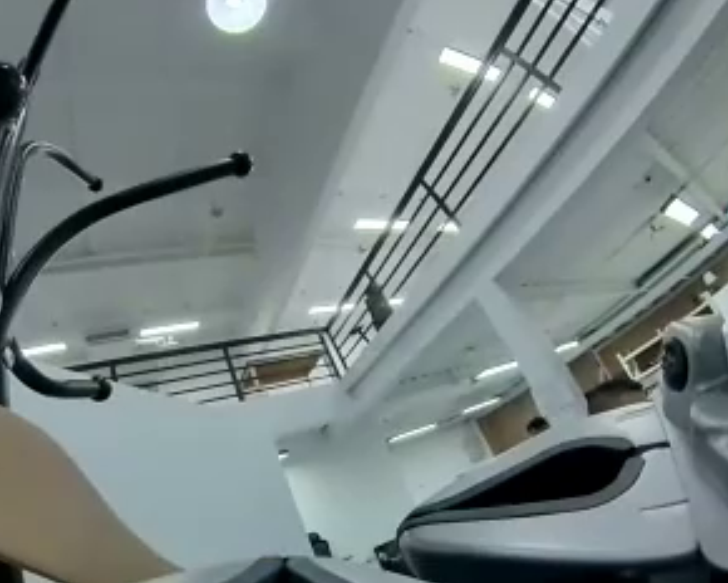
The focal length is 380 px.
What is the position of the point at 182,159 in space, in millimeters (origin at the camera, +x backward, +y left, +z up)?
(-4865, 2409, 1919)

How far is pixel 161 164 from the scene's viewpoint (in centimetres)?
475.0

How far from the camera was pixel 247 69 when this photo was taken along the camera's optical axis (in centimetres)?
441.9

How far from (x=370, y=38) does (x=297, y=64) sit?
0.960 meters

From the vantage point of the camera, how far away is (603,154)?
2890 mm

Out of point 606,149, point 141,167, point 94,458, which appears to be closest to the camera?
point 94,458

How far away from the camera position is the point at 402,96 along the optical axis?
5242 mm

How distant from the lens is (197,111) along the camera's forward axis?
4.499 meters

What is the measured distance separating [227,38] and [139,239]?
320.3cm

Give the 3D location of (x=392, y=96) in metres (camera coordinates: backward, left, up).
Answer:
(-5.174, -0.450, 2.652)

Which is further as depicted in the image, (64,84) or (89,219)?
(64,84)

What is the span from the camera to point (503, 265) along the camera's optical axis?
3.593 metres

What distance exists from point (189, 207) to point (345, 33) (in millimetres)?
3241

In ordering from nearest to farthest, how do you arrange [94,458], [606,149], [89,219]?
1. [89,219]
2. [94,458]
3. [606,149]

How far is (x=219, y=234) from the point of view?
612.2 cm

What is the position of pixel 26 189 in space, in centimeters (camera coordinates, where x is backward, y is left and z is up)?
(-375.9, 419.1, 156.8)

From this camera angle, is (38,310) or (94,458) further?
(38,310)

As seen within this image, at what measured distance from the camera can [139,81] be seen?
3834 millimetres

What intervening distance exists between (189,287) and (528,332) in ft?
18.383

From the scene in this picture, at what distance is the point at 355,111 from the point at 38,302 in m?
5.776

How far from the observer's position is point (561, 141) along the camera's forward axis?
10.176ft

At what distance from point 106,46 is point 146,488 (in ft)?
14.713
